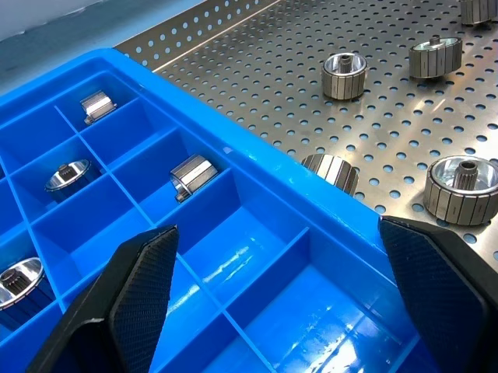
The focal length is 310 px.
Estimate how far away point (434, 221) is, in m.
0.174
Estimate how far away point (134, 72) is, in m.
0.219
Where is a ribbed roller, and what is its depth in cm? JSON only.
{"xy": [436, 57], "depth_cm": 23.3}
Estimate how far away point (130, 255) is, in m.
0.075
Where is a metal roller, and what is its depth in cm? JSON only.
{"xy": [461, 193], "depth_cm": 15.6}
